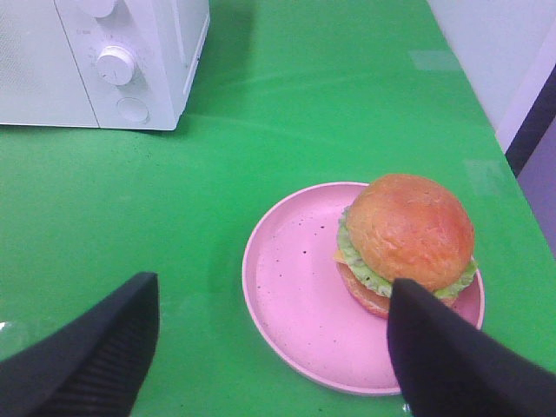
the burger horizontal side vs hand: Right.
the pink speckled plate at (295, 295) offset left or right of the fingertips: Right by 2.0 cm.
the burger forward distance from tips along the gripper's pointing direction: 18.9 cm.
